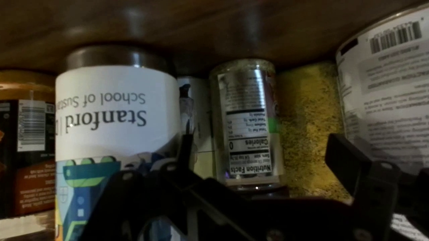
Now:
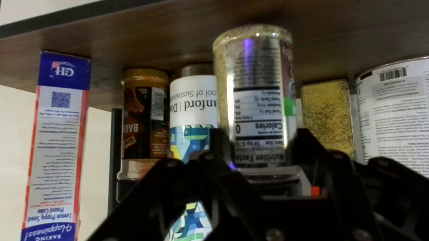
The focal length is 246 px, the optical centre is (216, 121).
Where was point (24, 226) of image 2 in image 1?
out of view
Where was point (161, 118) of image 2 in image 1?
[41, 147]
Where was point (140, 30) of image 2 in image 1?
out of view
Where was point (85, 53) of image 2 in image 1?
out of view
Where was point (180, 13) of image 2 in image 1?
out of view
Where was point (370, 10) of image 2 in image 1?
out of view
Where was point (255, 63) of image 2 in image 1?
moved
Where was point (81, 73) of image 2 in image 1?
out of view
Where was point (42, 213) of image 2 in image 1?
out of view
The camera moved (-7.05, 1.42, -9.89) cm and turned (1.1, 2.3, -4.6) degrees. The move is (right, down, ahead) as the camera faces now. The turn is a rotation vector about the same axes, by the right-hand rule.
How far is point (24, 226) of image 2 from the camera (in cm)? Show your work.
Same point in image 1: out of view, so can't triangulate
Depth by eye ~ 19.2 cm
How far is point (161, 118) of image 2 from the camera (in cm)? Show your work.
Same point in image 1: (41, 147)
Lens distortion: small
Corrected for the turn = (41, 147) rotated by (-1.1, -2.3, 4.6) degrees = (24, 138)
Shift in x = 24 - 161 = -137 px
Pixels from centre = 24 - 216 = -192 px
Depth = (focal length * move right - pixels from centre * move ahead) / shift = (246 * (-7.05) - (-192) * (-9.89)) / (-137) = (-1734.3 - 1898.88) / (-137) = -3633.18 / (-137) = 26.5 cm
